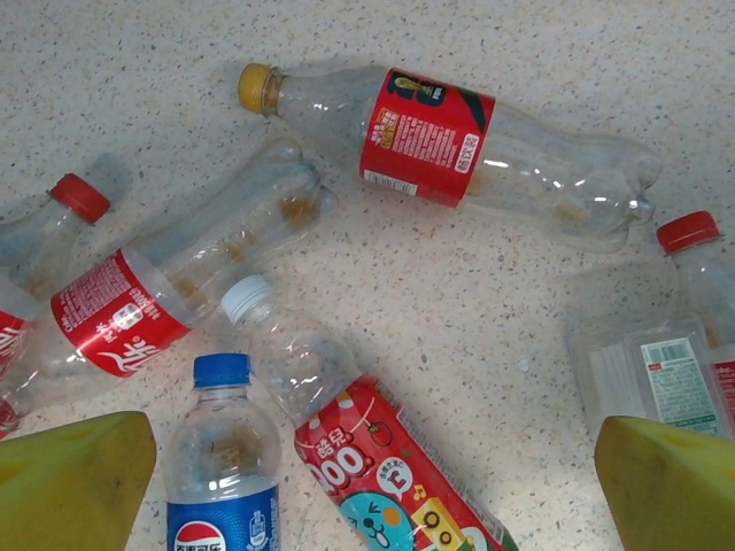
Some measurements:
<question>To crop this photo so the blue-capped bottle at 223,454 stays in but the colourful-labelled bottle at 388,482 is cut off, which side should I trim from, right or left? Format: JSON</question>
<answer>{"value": "right"}</answer>
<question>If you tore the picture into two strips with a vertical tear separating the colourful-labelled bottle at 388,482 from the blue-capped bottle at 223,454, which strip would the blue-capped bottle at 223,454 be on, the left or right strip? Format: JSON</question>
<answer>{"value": "left"}</answer>
